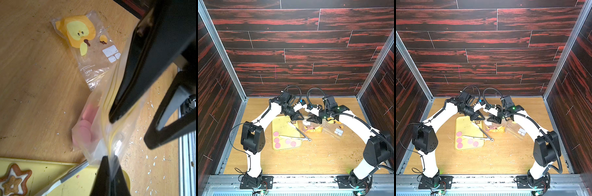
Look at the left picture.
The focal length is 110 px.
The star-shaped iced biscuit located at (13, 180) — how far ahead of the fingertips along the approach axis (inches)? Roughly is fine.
2
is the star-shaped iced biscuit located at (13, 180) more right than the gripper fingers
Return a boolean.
False
